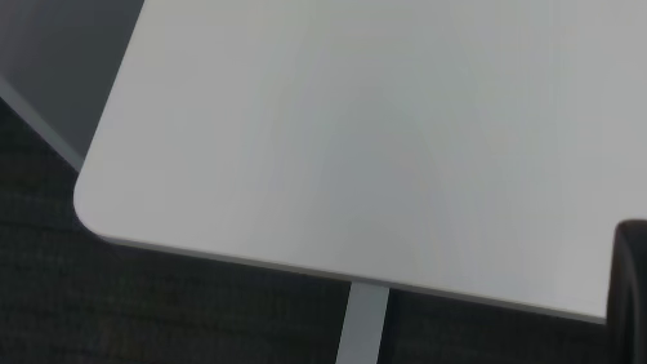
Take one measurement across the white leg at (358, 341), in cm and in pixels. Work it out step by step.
True size ~ 5.5 cm
Opposite edges: (341, 338), (379, 345)
Apparent size = sqrt((379 - 341)**2 + (345 - 338)**2) = 39 px
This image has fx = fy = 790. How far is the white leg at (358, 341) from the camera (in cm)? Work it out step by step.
Distance = focal length * true size / apparent size = 790 * 5.5 / 39 = 111.4 cm
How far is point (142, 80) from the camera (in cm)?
54.1
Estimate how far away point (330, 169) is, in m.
0.507
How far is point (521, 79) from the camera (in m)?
0.533
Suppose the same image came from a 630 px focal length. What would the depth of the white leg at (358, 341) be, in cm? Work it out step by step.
Distance = focal length * true size / apparent size = 630 * 5.5 / 39 = 88.8 cm
